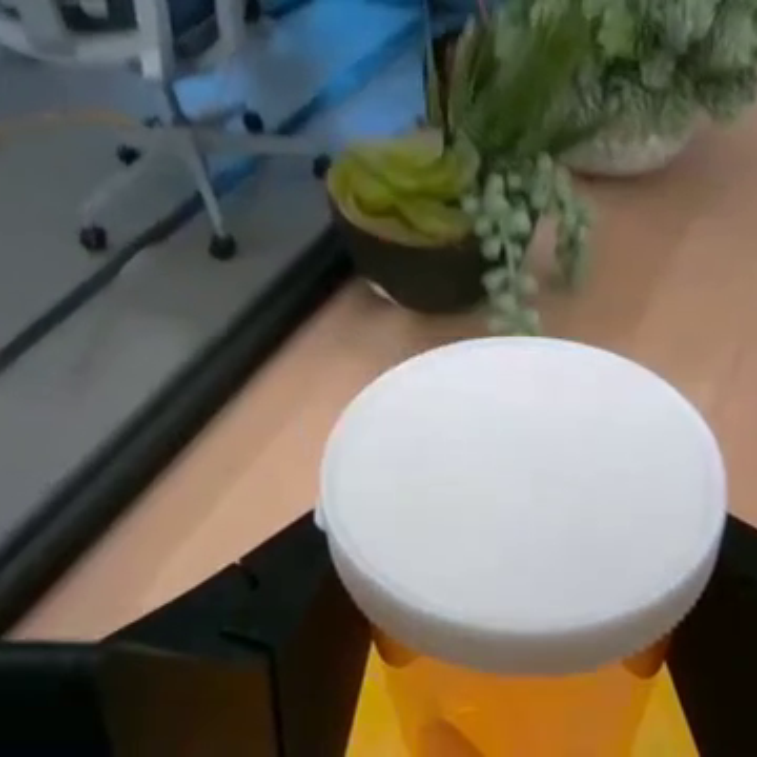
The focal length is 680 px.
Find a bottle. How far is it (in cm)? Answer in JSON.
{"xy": [524, 505], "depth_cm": 6.6}
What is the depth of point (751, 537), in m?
0.080
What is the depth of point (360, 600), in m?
0.064
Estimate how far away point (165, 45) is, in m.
1.404
